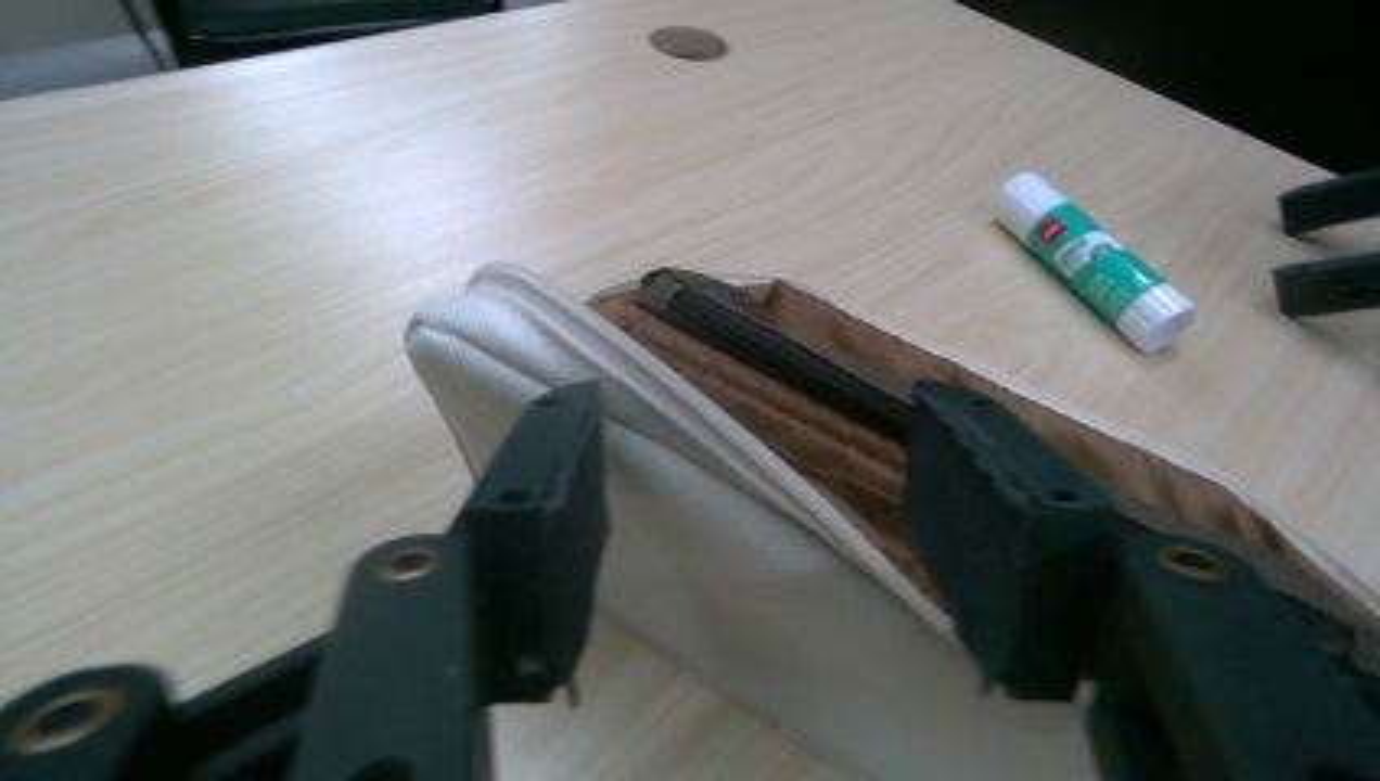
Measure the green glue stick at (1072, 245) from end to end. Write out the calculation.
True size ≈ 9.8 cm
Opposite edges: (1004, 186), (1176, 335)
Apparent size = sqrt((1176 - 1004)^2 + (335 - 186)^2) = 228 px
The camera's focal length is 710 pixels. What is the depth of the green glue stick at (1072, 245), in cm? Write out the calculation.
Distance from the camera = focal length * true size / apparent size = 710 * 9.8 / 228 = 30.5 cm
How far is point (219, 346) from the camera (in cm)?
23.7
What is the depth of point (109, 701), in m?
0.05
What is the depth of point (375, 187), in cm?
30.4
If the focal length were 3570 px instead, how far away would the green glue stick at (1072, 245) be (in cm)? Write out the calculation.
Distance from the camera = focal length * true size / apparent size = 3570 * 9.8 / 228 = 153.4 cm
